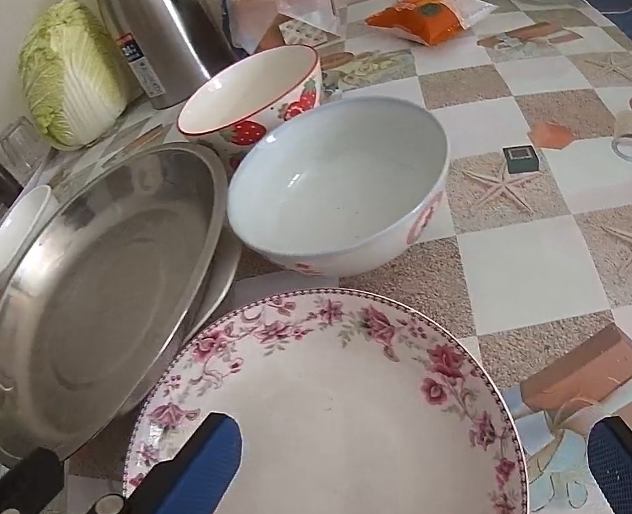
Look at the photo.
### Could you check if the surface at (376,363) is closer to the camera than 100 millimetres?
no

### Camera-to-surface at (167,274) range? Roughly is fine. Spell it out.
two hundred forty-two millimetres

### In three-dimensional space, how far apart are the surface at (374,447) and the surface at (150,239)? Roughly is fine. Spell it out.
two hundred millimetres

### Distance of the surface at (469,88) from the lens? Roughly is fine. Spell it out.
two hundred ninety-two millimetres

